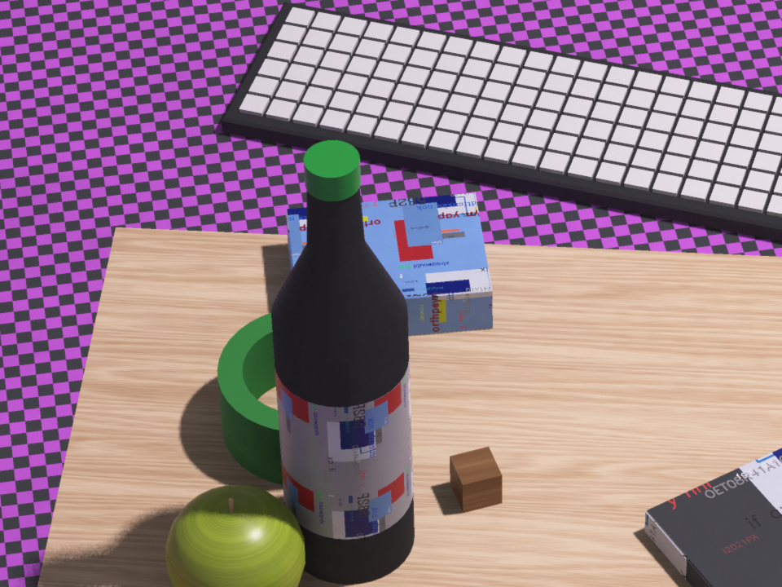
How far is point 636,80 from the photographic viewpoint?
7.427 feet

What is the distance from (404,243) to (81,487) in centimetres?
26.4

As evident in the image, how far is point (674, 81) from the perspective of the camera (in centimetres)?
226.2

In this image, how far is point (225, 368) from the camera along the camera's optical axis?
203.5 centimetres

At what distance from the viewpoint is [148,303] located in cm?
214.6

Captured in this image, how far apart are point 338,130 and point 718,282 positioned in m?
0.28

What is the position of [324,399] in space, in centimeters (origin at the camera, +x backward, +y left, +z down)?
(-186.5, 3.7, 5.9)

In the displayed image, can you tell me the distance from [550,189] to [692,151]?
9.8 centimetres

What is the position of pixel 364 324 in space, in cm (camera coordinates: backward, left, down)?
(-183.9, 1.4, 1.7)

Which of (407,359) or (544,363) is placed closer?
(407,359)

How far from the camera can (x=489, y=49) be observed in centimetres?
229.1

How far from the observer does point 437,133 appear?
223.0cm

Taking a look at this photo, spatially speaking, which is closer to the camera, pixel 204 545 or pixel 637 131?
pixel 204 545

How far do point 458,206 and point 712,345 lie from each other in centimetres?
18.7

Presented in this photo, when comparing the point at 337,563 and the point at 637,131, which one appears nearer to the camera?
the point at 337,563

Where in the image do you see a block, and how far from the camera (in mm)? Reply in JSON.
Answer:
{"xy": [476, 479], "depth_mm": 1996}

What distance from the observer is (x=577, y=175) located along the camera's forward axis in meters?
2.20

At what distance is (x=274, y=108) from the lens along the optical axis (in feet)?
7.39
